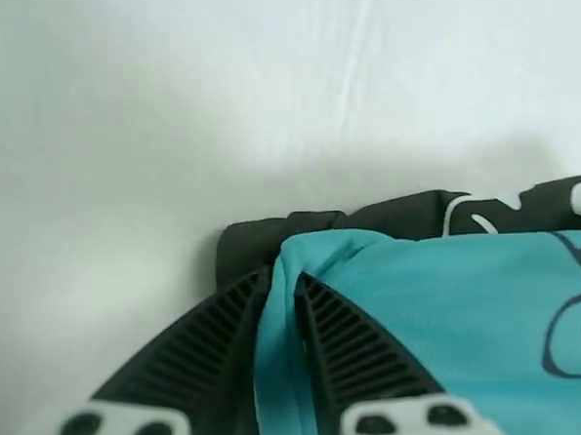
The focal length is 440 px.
The distance between the camera and the point at (103, 12) comes out to 15 cm.
From the lens, the teal shirt at (451, 308) is about 14 cm away.
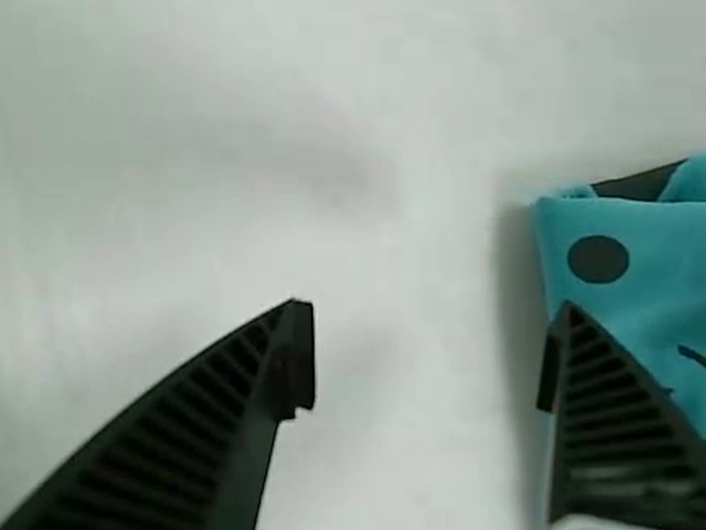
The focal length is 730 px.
The distance between the camera and the point at (423, 69) comes out to 15 cm.
From the lens, the point at (641, 62) is about 15 cm away.
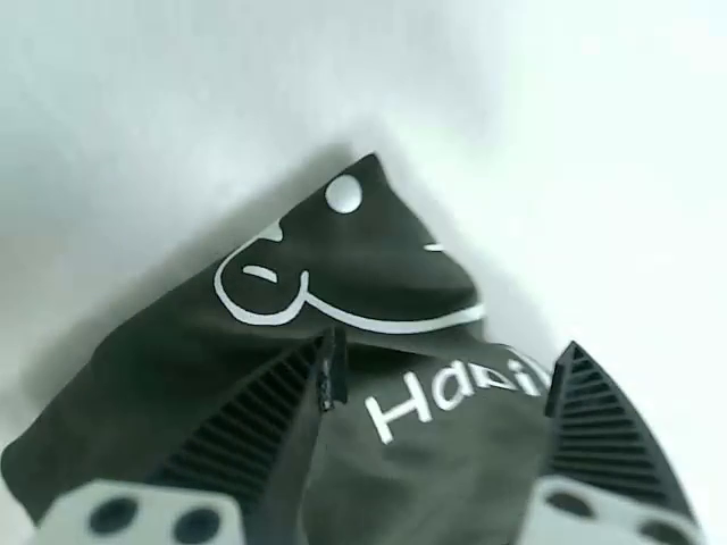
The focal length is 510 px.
The distance between the camera and the black shirt at (342, 260) comes out to 15 cm.
From the lens, the counter at (592, 112) is about 16 cm away.
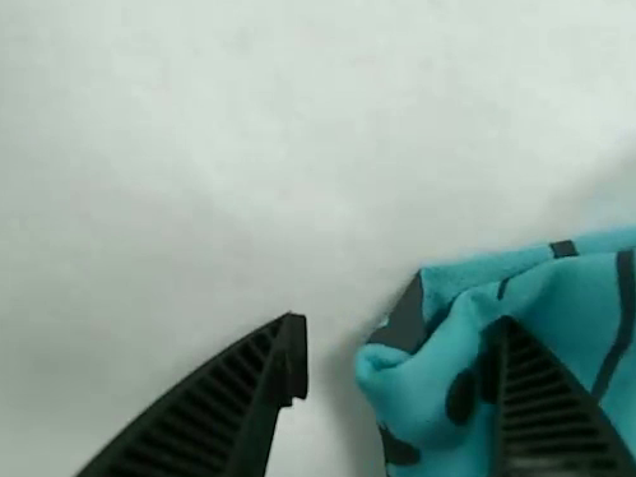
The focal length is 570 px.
The distance between the camera and the table at (184, 97) comes out to 12 cm.
From the lens, the point at (223, 288) is about 13 cm away.
